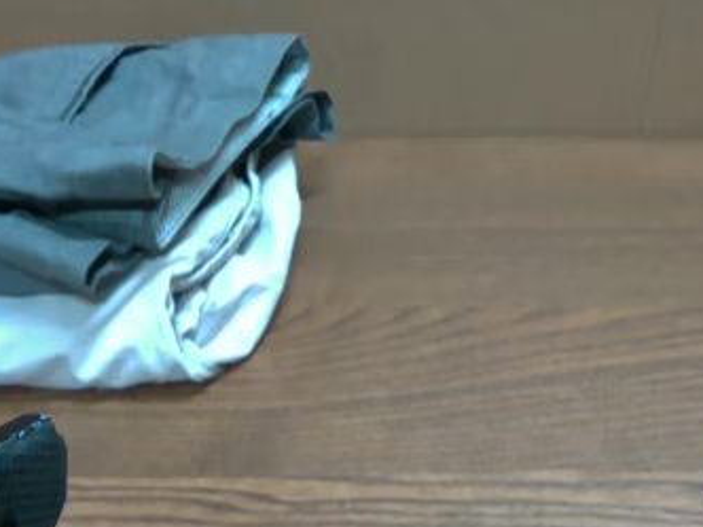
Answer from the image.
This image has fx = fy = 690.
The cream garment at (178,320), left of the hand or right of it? left
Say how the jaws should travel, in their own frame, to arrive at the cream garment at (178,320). left 11.0 centimeters, down 13.0 centimeters, forward 21.7 centimeters
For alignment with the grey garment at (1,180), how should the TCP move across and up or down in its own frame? left 17.6 centimeters, down 4.9 centimeters
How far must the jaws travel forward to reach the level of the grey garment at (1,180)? around 20.9 centimeters
